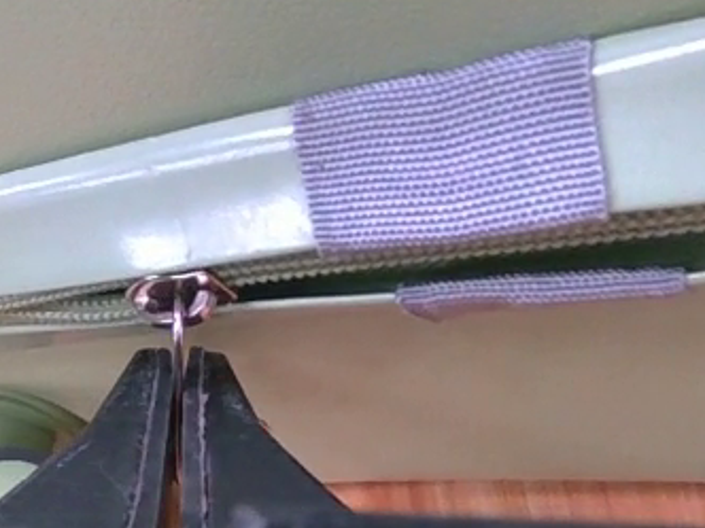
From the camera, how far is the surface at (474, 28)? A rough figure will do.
The camera sees the surface at (474, 28) at a depth of 10 cm.

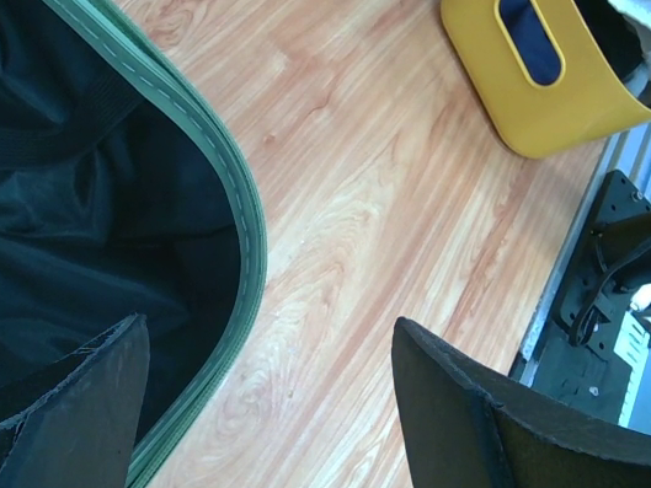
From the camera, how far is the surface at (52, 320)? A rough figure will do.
The camera sees the surface at (52, 320) at a depth of 24 cm.

